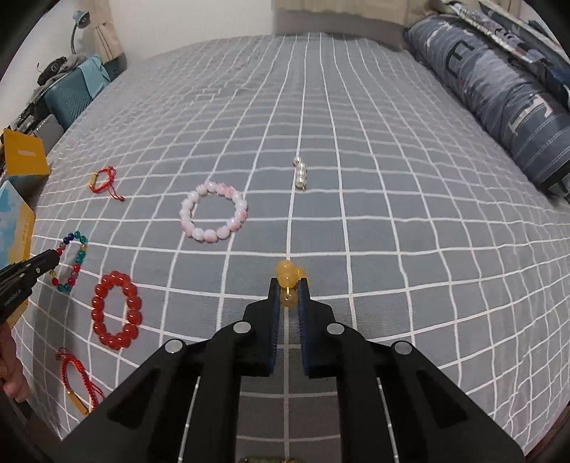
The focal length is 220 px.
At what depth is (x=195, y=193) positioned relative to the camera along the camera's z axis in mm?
214

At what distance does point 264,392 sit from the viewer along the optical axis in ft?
0.397

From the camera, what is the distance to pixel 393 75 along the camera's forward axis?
51.2 cm

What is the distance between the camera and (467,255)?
175 millimetres

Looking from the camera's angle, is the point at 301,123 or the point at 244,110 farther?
the point at 244,110

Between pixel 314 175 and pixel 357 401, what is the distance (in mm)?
223

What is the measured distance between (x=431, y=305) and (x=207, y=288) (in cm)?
18.7

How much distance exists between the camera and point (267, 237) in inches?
7.50

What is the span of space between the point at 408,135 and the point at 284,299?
344 mm

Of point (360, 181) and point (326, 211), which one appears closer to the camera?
point (326, 211)

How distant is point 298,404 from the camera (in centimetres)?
11.6

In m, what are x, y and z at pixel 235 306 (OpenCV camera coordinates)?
(-0.042, 0.056, 0.155)

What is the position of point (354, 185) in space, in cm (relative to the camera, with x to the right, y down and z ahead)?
(6.9, -5.2, 22.9)

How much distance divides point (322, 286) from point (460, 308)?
0.442ft

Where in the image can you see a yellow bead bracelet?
[286, 278]

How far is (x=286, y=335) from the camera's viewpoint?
14.4 cm

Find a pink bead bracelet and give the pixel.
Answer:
(213,211)

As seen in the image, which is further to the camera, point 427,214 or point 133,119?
point 133,119

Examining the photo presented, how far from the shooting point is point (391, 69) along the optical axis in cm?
52.8
